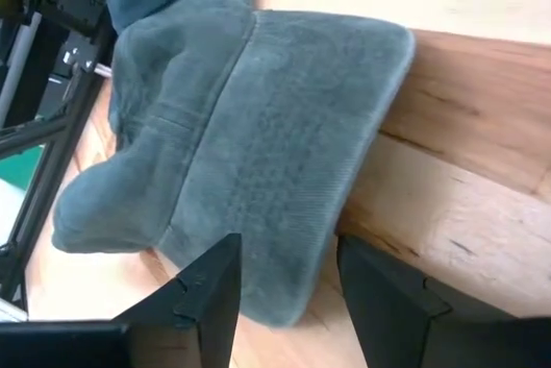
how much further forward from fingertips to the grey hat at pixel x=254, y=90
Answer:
4.6 cm
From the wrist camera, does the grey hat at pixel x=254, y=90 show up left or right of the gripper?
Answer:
left
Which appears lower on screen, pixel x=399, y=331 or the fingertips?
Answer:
pixel x=399, y=331
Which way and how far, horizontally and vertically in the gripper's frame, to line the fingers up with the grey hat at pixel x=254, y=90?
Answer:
left by 1.4 cm, then up by 4.5 cm
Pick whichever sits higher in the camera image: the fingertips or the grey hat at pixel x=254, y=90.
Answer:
the grey hat at pixel x=254, y=90
